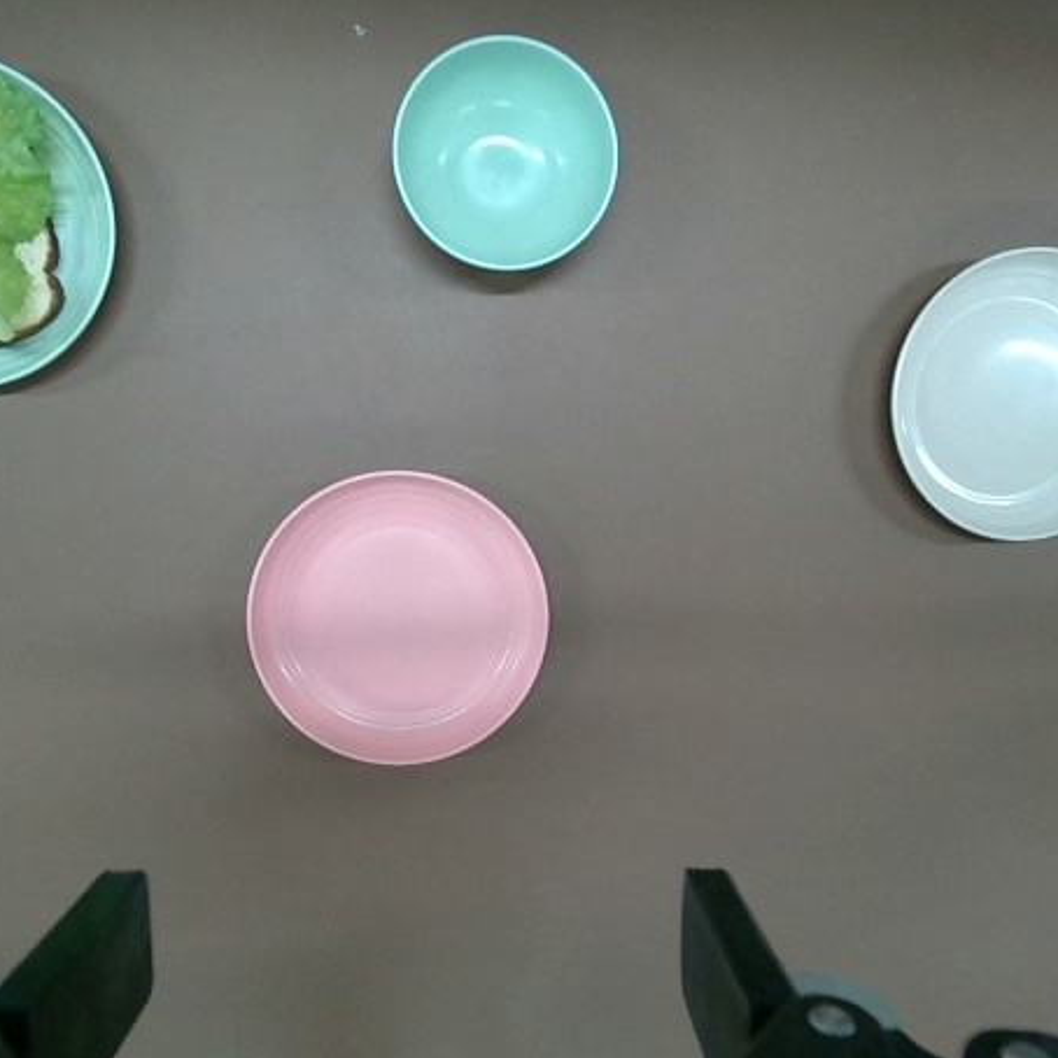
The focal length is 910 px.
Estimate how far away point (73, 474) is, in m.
0.59
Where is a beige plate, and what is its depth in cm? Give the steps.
Location: (1031, 395)
Edge pixels: (1027, 248), (1027, 539)
Size in the image = 539 - 248 = 291 px
Actual size ≈ 19.6 cm
Distance = focal length × actual size / size in the image = 910 × 19.6 / 291 = 61.3 cm
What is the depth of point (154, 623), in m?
0.61
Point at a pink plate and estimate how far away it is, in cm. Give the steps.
Location: (401, 614)
Edge pixels: (248, 618), (548, 618)
Size in the image = 548 - 248 = 300 px
Actual size ≈ 19.9 cm
Distance = focal length × actual size / size in the image = 910 × 19.9 / 300 = 60.4 cm
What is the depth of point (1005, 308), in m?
0.61
